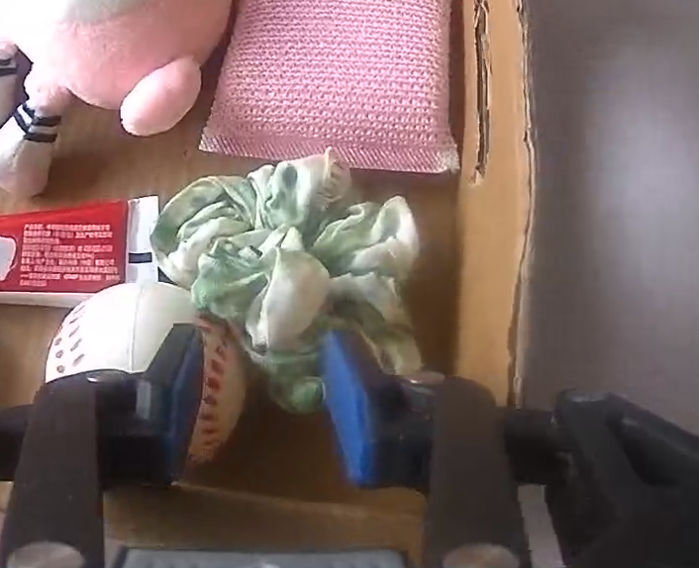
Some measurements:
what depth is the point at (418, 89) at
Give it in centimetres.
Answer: 24.6 centimetres
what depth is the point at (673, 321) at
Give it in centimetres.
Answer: 26.0 centimetres
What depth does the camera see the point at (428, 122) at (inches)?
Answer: 9.6 inches
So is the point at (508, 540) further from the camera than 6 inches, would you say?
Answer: Nope
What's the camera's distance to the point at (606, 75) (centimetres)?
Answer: 30.1 centimetres
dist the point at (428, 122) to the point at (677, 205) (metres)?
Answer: 0.116 metres
